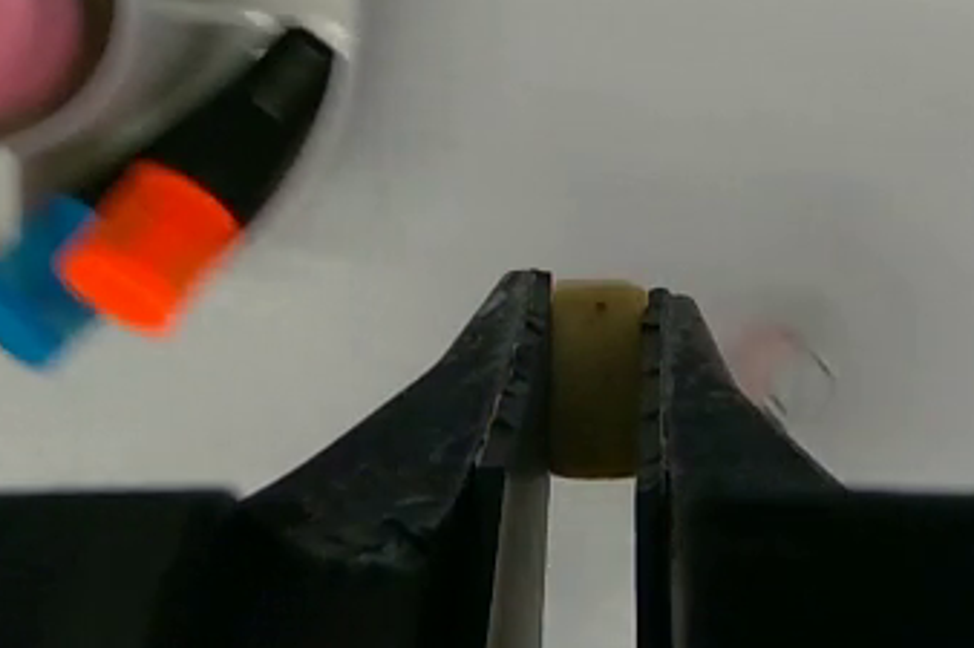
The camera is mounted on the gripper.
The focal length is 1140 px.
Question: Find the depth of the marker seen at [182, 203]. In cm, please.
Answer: About 25.7 cm from the camera.

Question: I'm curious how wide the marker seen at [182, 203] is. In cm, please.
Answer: Roughly 2.7 cm.

